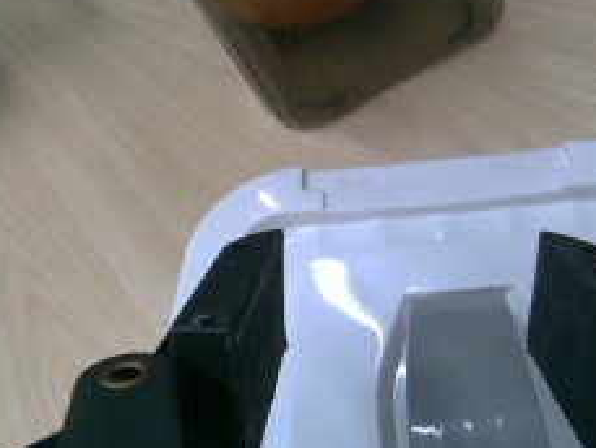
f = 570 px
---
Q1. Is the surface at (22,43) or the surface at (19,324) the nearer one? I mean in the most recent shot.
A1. The surface at (19,324).

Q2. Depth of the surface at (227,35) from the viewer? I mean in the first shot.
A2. 23.0 cm.

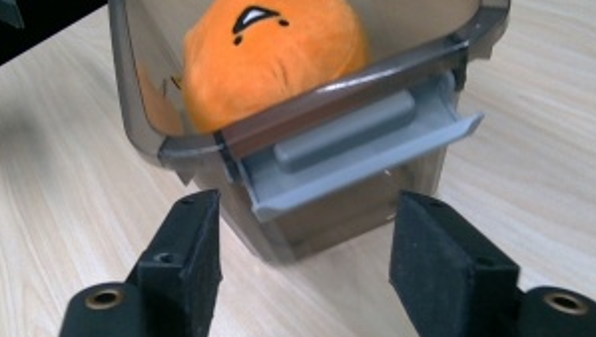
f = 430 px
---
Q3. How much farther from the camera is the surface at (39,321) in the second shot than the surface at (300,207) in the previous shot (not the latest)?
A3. 8.2 cm.

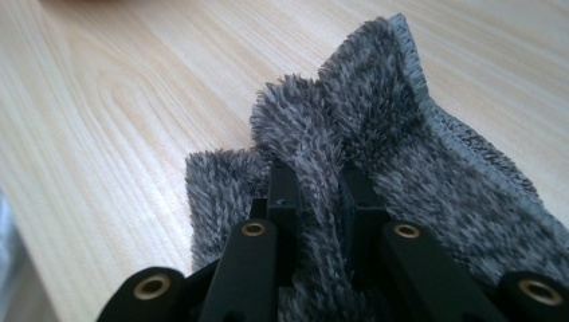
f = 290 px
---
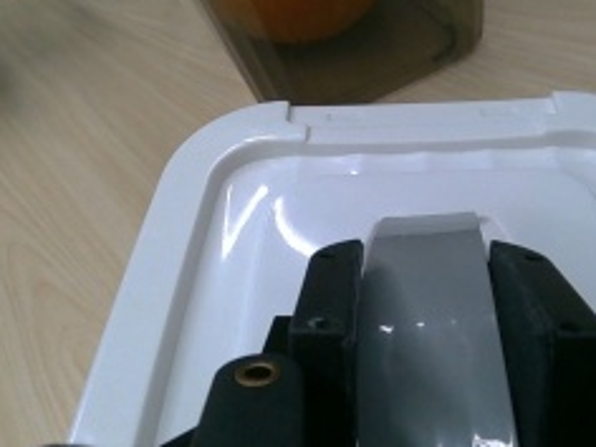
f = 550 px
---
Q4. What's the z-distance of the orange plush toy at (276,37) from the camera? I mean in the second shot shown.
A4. 23.1 cm.

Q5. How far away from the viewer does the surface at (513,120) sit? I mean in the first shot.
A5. 22.8 cm.

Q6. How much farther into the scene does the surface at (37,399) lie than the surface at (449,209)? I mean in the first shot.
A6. 5.2 cm.

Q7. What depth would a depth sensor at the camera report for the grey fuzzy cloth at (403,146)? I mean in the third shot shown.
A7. 9.3 cm.

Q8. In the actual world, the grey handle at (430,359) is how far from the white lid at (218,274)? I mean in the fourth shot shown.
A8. 8.6 cm.

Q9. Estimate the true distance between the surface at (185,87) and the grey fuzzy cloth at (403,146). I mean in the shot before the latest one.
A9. 10.8 cm.

